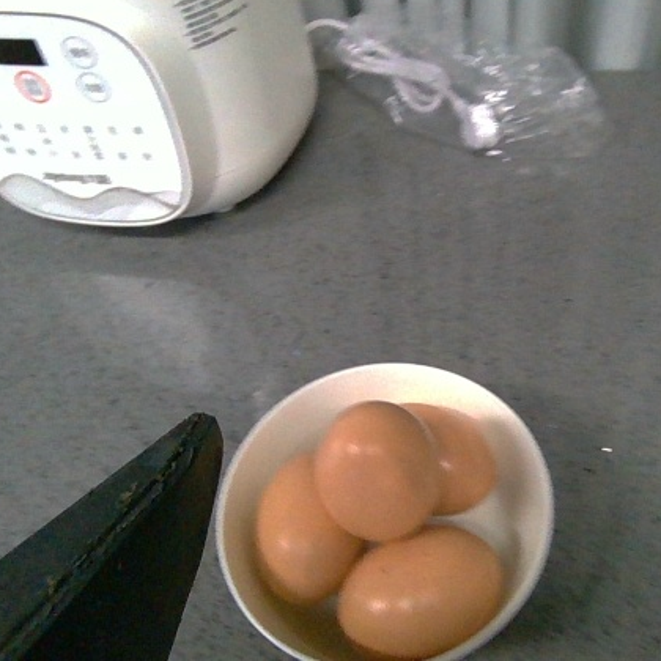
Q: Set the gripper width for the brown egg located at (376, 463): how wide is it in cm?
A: 4 centimetres.
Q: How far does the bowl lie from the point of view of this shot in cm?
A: 23 centimetres.
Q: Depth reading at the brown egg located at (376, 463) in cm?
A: 19 centimetres.
